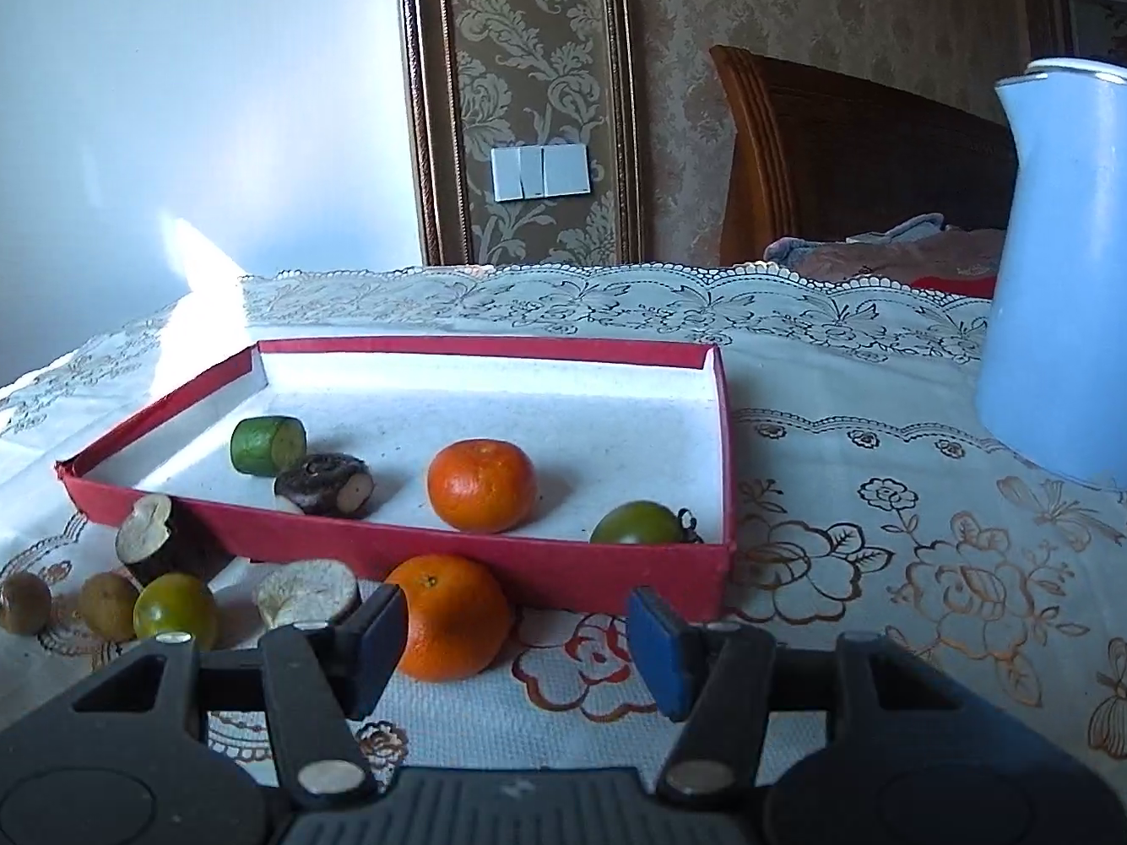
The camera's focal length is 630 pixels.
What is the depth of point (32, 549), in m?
0.26
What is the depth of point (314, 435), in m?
0.35
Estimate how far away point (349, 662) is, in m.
0.09
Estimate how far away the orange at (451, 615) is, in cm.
19.8
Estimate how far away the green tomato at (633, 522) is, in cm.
21.8
